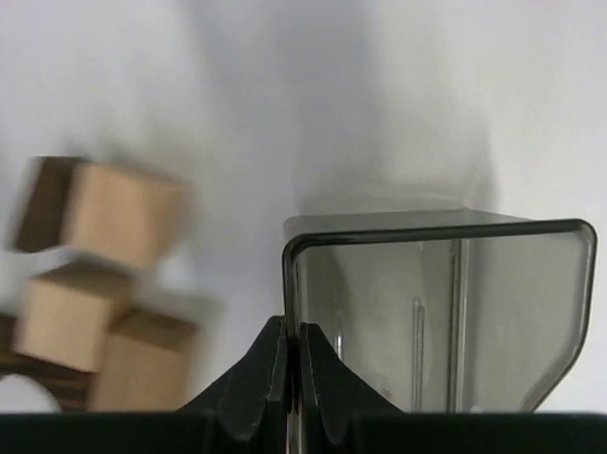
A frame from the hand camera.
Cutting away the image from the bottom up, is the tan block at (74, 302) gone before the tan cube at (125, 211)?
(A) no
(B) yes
B
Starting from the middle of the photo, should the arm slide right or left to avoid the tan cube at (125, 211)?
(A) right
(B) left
A
